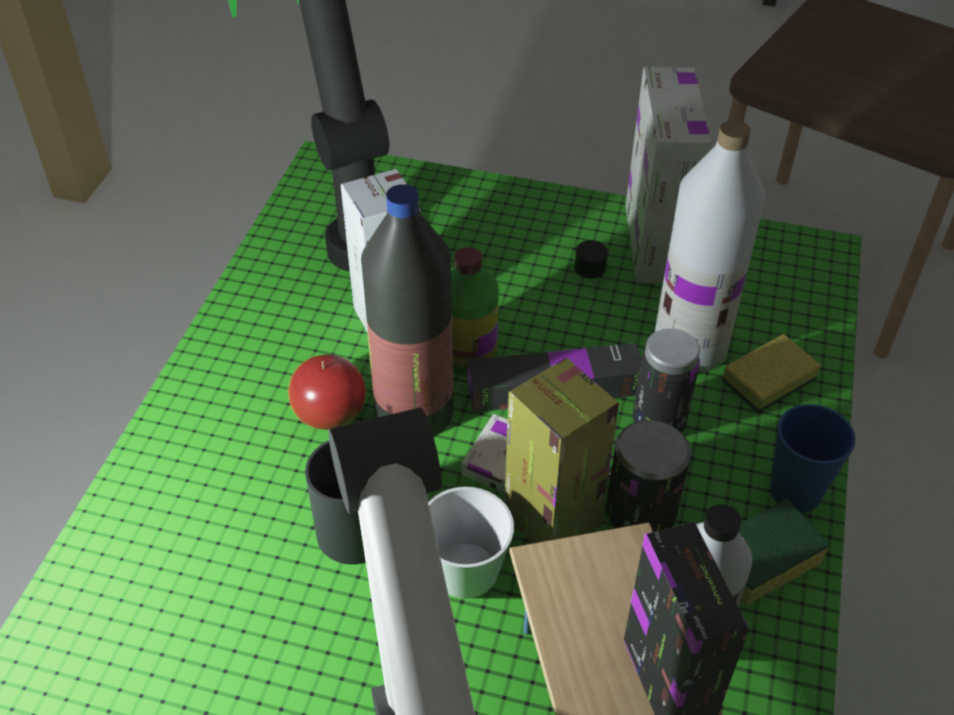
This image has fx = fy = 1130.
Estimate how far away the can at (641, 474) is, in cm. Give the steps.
Actual size: about 7.1 cm
Edges: (611, 470), (685, 481)
Apparent size = sqrt((685 - 611)^2 + (481 - 470)^2) = 75 px
Distance from the camera = focal length * actual size / apparent size = 1130 * 7.1 / 75 = 107.0 cm
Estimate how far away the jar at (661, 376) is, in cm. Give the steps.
Actual size: about 5.8 cm
Edges: (639, 372), (694, 383)
Apparent size = sqrt((694 - 639)^2 + (383 - 372)^2) = 56 px
Distance from the camera = focal length * actual size / apparent size = 1130 * 5.8 / 56 = 117.0 cm
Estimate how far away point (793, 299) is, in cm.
140.0
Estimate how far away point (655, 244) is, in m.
1.372
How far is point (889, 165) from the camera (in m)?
2.576
